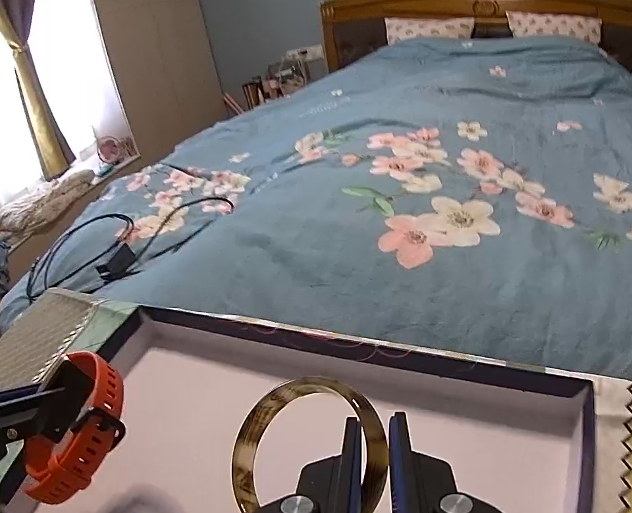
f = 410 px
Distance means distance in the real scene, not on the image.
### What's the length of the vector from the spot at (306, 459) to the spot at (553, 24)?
I'd say 191.4 centimetres.

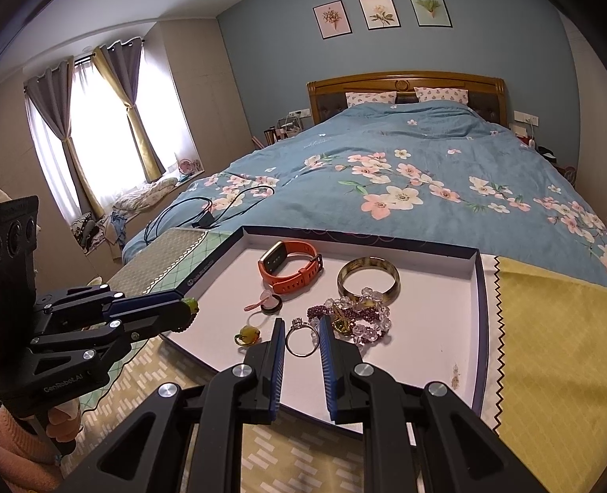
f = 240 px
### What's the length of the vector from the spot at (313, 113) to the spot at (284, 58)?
I'd say 73.3 centimetres.

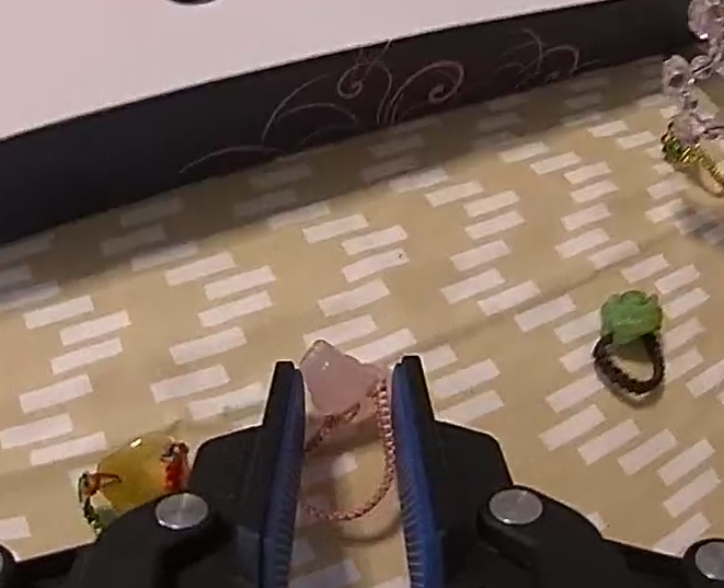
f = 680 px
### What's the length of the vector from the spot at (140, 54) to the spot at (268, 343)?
I'd say 10.9 centimetres.

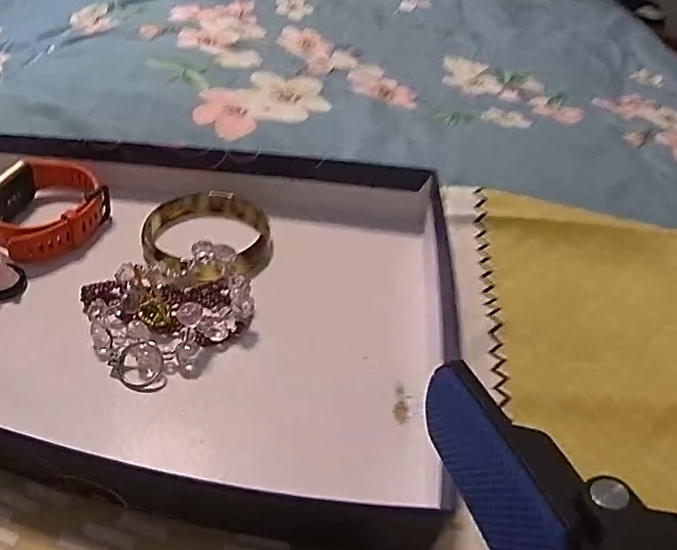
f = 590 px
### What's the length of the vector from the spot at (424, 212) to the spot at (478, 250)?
I'd say 3.4 centimetres.

